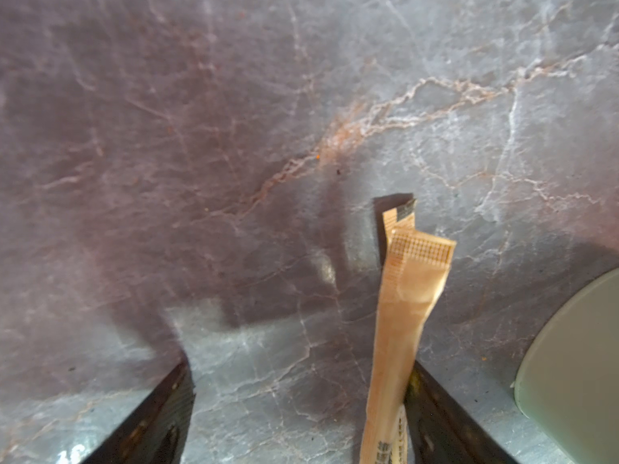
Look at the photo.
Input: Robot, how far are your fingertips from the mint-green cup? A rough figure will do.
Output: About 13 cm.
